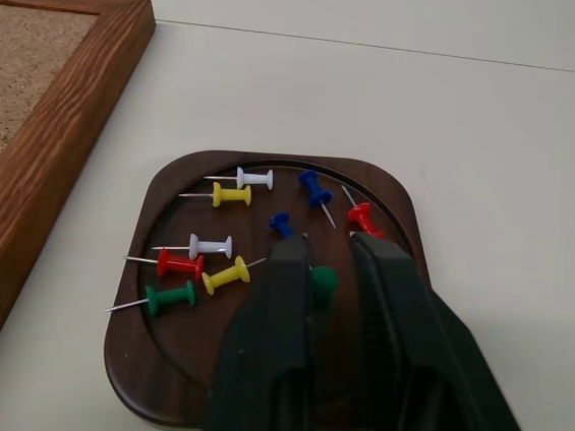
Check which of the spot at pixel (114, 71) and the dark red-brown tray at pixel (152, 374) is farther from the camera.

The spot at pixel (114, 71)

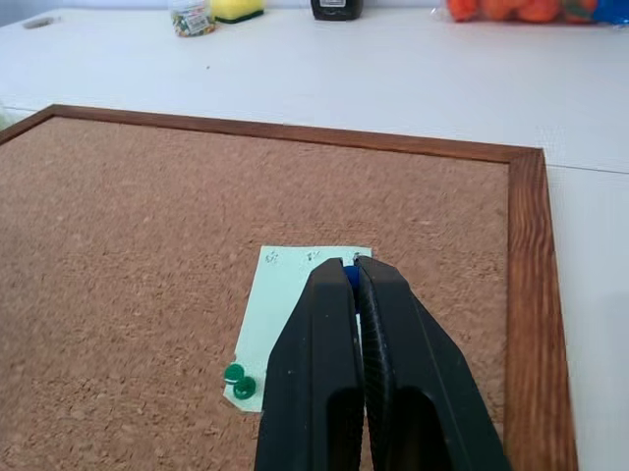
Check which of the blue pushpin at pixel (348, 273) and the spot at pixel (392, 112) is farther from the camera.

The spot at pixel (392, 112)

